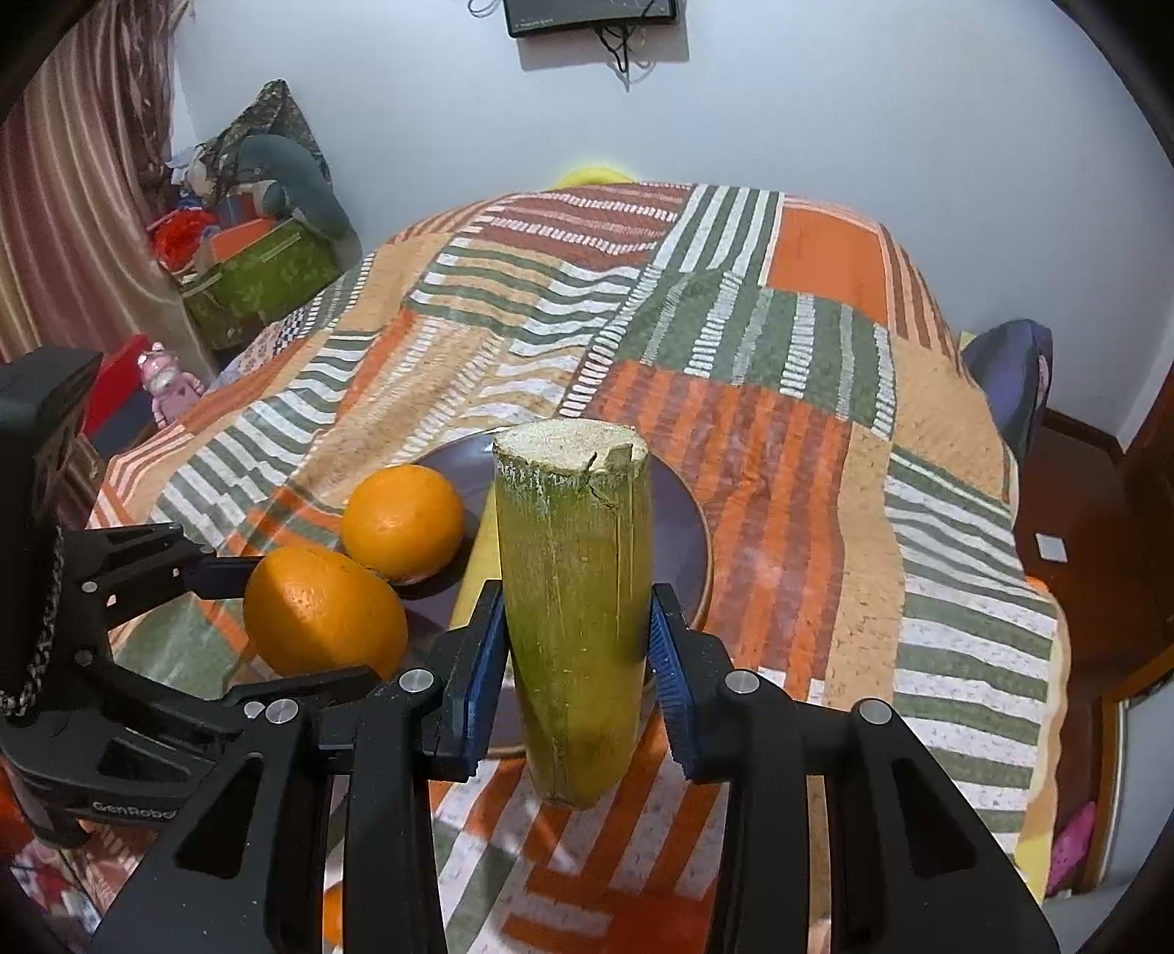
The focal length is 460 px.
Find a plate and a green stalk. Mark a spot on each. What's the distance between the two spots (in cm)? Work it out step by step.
Plate: at (467, 461), depth ≈ 26.5 cm
Green stalk: at (572, 481), depth ≈ 8.5 cm
Offset across the image ≈ 6.5 cm
Depth offset = 26.5 − 8.5 = 18.0 cm
Distance = √(offset across the image² + depth offset²) = √(6.5² + 18.0²) = 19.1 cm
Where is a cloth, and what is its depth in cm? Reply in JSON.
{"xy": [776, 346], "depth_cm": 28.2}
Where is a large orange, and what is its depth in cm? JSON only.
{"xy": [405, 514], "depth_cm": 19.7}
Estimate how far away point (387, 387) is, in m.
0.321
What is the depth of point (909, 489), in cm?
23.7
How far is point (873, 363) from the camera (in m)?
0.268
